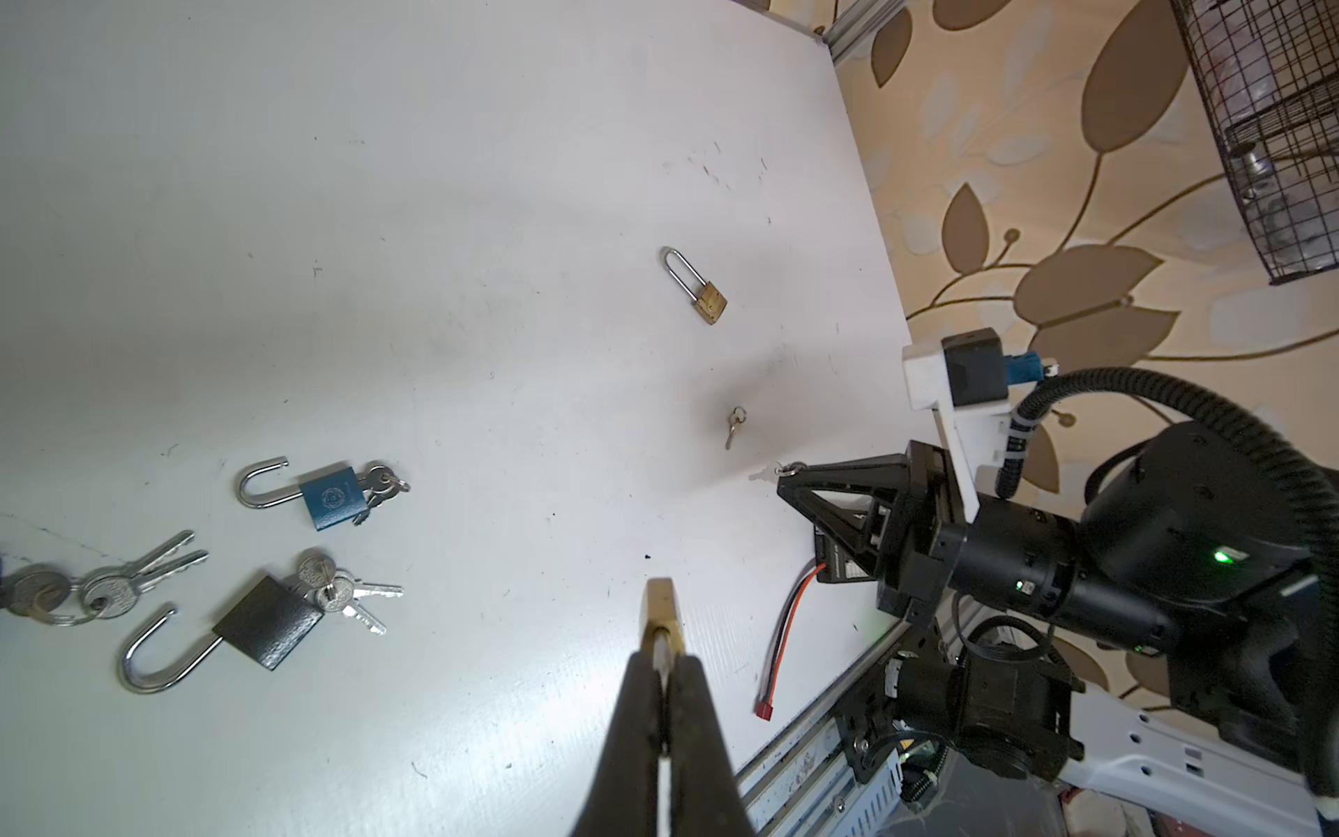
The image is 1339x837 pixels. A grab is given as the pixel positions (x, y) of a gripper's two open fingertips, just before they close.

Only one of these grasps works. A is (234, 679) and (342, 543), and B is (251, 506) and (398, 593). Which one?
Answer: A

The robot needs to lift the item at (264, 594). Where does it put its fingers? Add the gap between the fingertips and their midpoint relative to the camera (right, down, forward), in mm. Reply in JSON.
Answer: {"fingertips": [[236, 570], [336, 634]], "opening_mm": 54, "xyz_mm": [-189, 86, 232]}

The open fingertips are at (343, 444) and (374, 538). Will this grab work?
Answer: Yes

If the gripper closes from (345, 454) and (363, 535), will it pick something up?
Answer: Yes

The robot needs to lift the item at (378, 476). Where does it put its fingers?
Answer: [[326, 455], [360, 539]]

